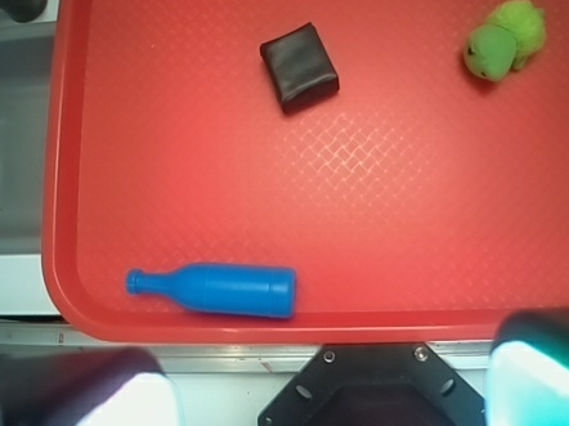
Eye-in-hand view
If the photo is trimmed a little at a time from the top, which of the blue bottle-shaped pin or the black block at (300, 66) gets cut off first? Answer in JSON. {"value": "the black block"}
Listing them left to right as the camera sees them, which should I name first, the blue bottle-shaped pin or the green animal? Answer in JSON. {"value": "the blue bottle-shaped pin"}
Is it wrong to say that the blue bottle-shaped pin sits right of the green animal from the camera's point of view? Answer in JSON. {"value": "yes"}
